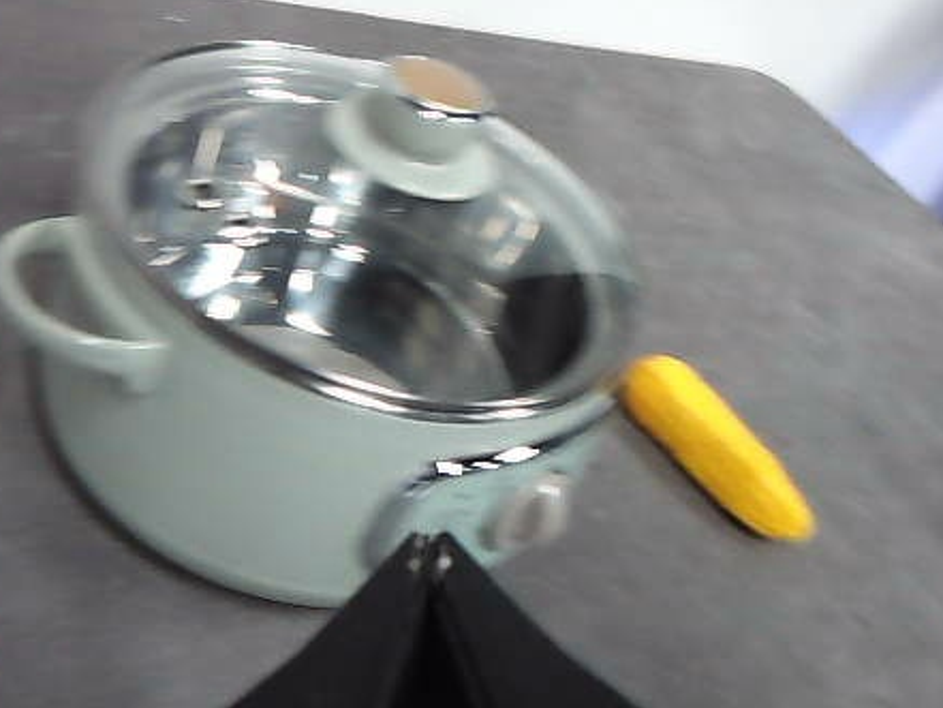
What is the depth gap between the gripper fingertips and the pot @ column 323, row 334, along the approach direction only? [cm] Digits only. 38.7
Is the pot found on the right side of the jaws from the camera's view? (yes/no) No.
